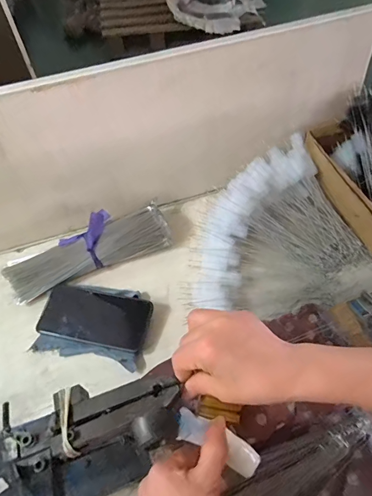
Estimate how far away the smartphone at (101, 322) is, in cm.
54.3
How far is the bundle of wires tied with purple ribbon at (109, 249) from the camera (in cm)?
58.7
